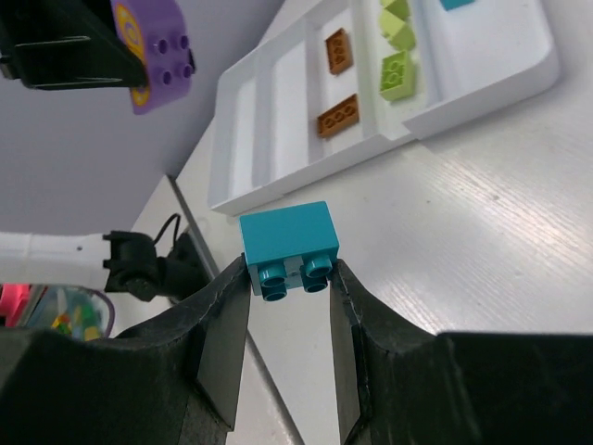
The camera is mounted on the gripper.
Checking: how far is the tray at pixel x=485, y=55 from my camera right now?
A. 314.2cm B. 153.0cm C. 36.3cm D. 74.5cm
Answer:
C
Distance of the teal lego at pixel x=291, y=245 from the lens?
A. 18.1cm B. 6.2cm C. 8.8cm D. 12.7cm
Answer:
D
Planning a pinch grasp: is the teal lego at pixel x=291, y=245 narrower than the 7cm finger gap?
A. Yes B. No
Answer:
A
